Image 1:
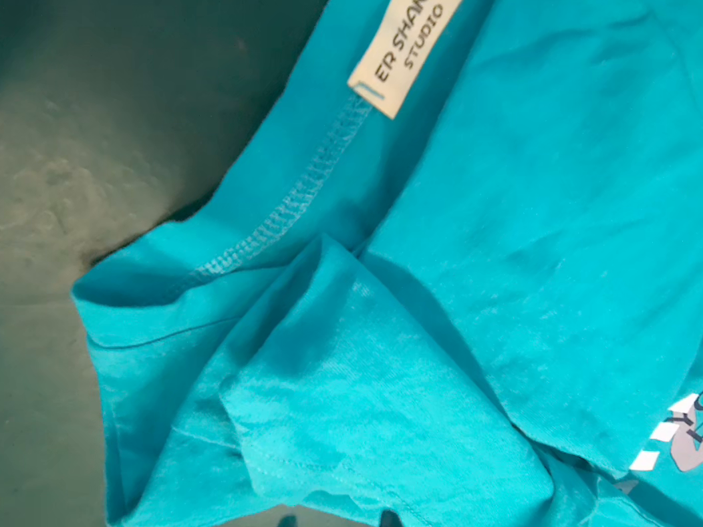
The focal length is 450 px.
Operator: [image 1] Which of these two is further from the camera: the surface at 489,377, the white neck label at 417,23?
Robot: Of the surface at 489,377 and the white neck label at 417,23, the one sitting further away is the surface at 489,377.
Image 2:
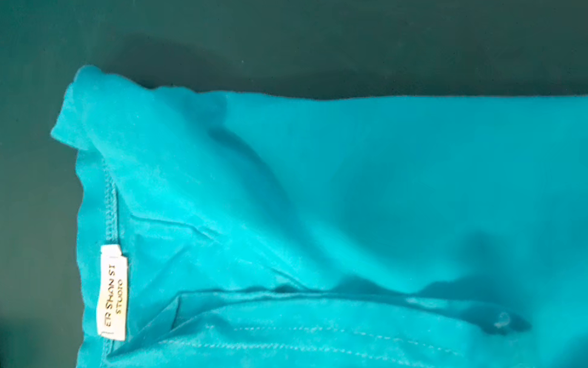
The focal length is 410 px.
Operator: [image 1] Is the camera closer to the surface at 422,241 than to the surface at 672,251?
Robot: yep
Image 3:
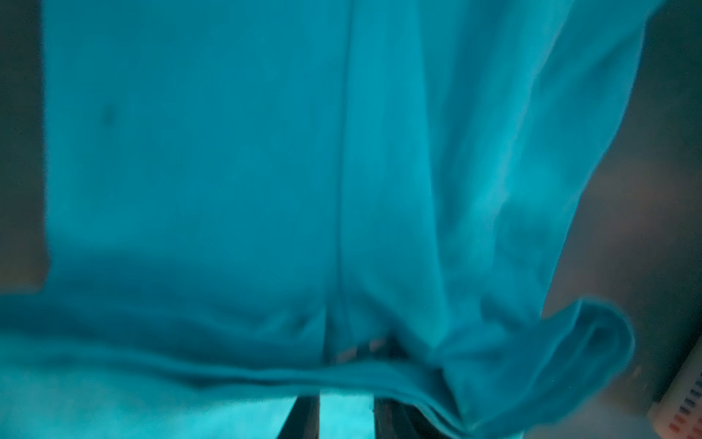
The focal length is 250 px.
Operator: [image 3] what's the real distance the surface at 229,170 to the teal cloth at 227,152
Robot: The distance from the surface at 229,170 to the teal cloth at 227,152 is 5 millimeters.
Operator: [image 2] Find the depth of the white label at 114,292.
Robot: From where the picture was taken, the white label at 114,292 is about 186 millimeters away.
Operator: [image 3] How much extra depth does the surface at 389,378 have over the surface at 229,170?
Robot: Along the optical axis, the surface at 389,378 is offset behind the surface at 229,170 by 30 millimeters.
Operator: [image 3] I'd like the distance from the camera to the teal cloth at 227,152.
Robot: Looking through the camera, the teal cloth at 227,152 is about 80 millimeters away.
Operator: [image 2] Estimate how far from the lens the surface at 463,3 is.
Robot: Seen from the camera, the surface at 463,3 lies at a depth of 148 millimeters.
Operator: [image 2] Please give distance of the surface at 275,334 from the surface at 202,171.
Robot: The direct distance between the surface at 275,334 and the surface at 202,171 works out to 65 millimeters.
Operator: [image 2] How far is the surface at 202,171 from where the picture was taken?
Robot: In camera coordinates, the surface at 202,171 has a depth of 154 millimeters.
